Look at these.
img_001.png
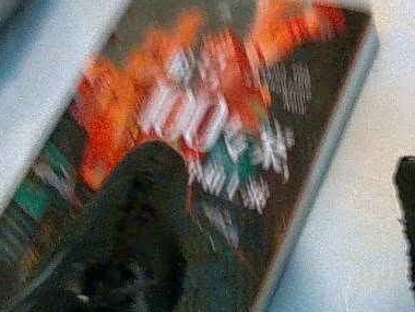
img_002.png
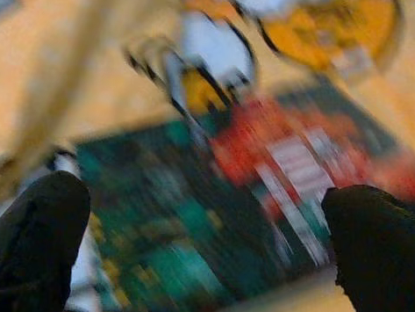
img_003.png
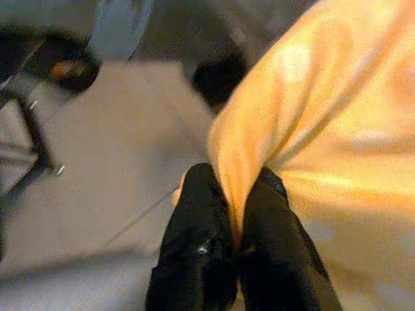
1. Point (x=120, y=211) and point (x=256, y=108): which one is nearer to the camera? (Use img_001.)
point (x=120, y=211)
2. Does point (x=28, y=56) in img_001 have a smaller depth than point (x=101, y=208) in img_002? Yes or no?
no
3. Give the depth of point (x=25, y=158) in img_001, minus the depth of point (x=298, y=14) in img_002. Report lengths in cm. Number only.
-10.3
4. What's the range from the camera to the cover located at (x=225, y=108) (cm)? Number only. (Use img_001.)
19.4
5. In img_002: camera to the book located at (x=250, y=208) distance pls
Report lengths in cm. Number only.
21.0
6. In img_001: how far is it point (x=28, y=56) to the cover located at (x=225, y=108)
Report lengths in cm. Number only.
15.5
